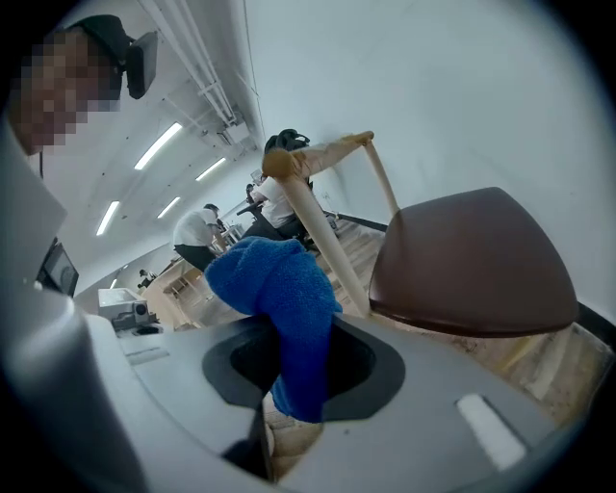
Compared with the point at (360, 320), is the point at (291, 173) farther from the camera?
Yes.
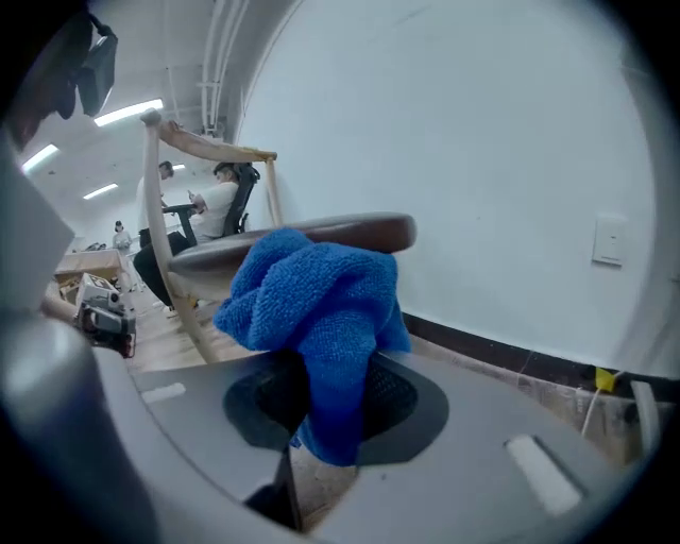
Compared with the point at (482, 305), is the point at (235, 289) farther from the camera?
No.
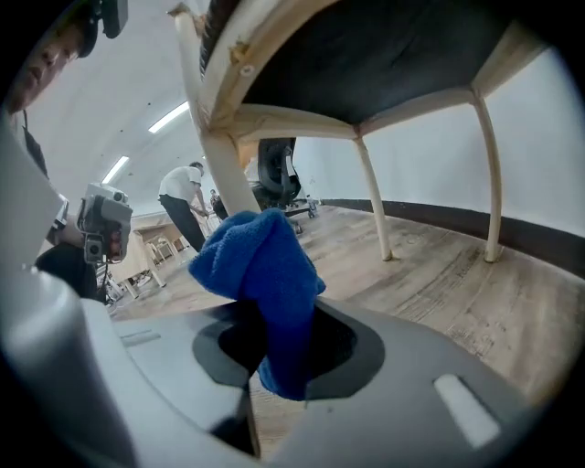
Compared with the point at (328, 175), is the point at (392, 313) farther from the camera?
No.
